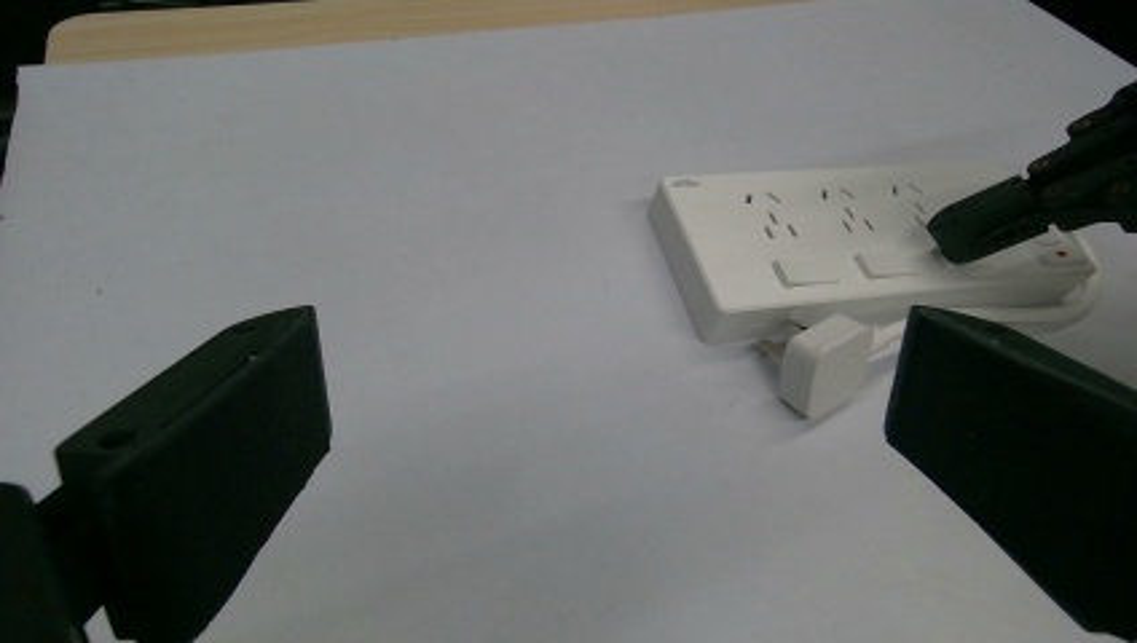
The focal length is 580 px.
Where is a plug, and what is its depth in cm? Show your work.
Position in the image: (821, 365)
Opposite edges: (800, 412), (846, 318)
Size in pixels = √((846 − 800)² + (412 − 318)²) = 105 px
Actual size ≈ 4.2 cm
Depth = focal length × actual size / size in pixels = 580 × 4.2 / 105 = 23.2 cm
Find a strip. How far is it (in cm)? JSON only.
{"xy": [816, 255], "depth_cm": 26.7}
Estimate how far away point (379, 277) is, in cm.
25.5
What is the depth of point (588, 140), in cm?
33.2
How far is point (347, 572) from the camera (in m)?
0.183
